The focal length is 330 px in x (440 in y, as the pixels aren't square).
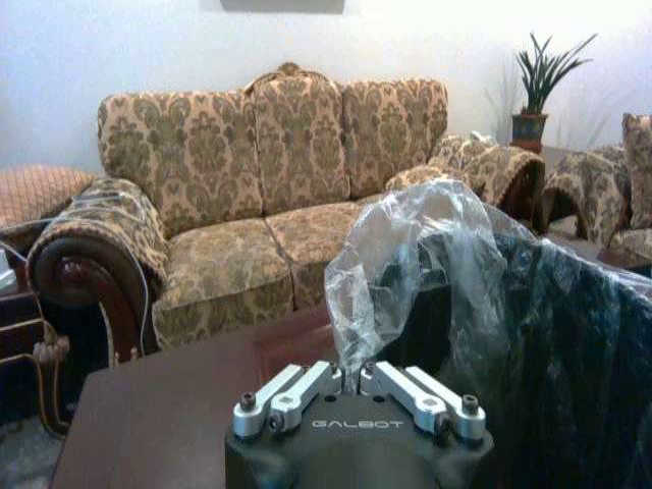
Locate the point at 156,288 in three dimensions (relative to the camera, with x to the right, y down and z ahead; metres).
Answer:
(-0.636, 0.115, 1.203)

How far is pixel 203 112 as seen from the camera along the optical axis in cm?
166.6

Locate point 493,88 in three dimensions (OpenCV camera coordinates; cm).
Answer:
(133.7, -97.4, 268.7)

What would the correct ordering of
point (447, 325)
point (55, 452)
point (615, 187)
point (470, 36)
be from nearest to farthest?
point (447, 325) → point (55, 452) → point (615, 187) → point (470, 36)

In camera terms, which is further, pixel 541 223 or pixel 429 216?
pixel 541 223

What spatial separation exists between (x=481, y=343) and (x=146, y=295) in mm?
1202

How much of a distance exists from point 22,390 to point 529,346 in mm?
1687

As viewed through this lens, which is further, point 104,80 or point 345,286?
point 104,80

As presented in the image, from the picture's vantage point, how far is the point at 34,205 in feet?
4.30

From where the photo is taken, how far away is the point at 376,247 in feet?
0.74

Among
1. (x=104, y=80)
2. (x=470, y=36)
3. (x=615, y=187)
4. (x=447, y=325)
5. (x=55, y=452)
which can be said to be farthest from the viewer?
(x=470, y=36)

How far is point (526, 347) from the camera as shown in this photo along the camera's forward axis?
0.25m

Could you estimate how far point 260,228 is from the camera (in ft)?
5.42

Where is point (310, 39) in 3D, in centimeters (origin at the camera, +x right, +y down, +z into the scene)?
(-12.4, -97.3, 205.8)

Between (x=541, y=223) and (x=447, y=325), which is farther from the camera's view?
(x=541, y=223)

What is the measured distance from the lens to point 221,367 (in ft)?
2.60

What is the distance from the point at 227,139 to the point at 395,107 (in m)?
1.01

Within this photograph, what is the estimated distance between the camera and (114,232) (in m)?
1.12

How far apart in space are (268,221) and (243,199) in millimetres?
161

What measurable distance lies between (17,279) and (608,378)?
1.57 m

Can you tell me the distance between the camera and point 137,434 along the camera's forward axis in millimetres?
648

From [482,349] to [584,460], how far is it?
85 mm

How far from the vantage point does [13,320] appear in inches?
44.16
